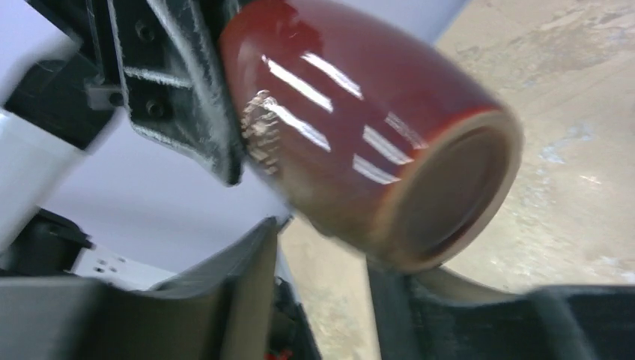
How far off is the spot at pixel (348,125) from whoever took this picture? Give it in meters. About 0.069 meters from the camera.
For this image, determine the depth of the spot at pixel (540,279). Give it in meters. Looks like 0.334 meters.
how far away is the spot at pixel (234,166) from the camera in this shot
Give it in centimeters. It's roughly 9.6 centimeters from the lens.
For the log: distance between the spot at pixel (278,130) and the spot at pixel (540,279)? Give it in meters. Close to 0.362 meters.
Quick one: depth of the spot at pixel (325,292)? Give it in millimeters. It's 551 millimeters away.
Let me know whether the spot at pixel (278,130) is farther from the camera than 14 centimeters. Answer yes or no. no
